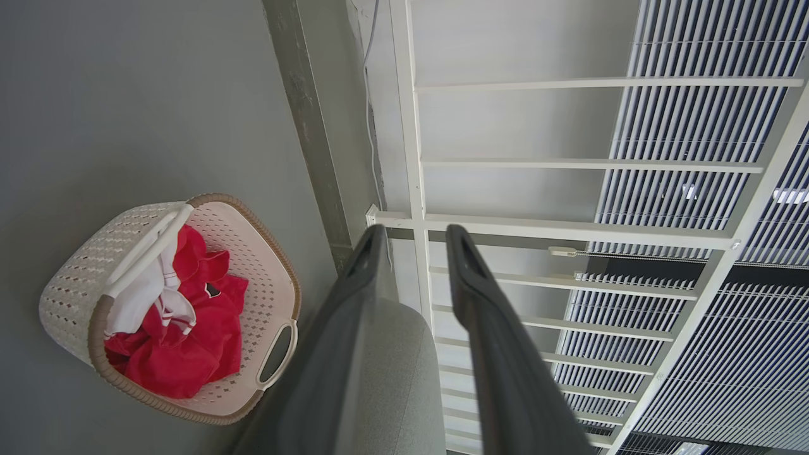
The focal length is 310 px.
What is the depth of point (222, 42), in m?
0.509
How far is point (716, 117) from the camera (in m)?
0.638
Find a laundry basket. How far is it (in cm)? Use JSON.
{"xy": [114, 256], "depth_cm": 28.3}
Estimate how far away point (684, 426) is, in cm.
123.3
